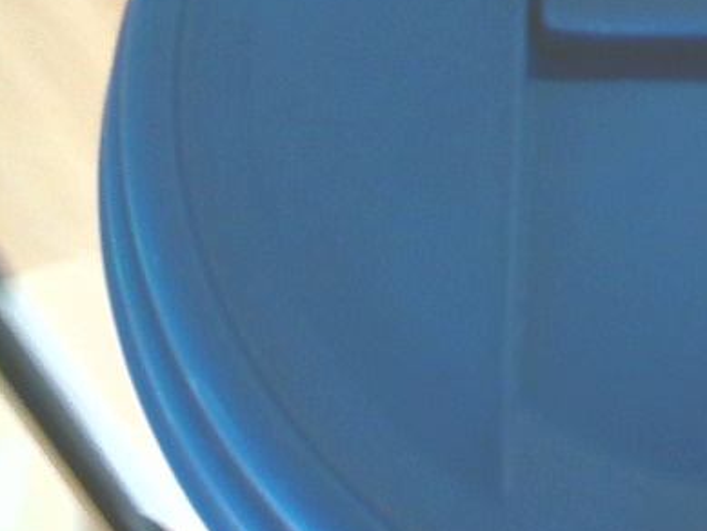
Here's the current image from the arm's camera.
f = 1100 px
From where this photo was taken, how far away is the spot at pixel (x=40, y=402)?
20.2 in

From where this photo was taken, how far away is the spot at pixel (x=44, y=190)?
18.4 in

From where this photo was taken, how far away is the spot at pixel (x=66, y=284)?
19.1 in

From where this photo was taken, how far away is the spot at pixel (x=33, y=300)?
19.3 in

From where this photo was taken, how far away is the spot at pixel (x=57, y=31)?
17.1 in

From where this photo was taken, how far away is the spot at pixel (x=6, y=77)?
17.6 in

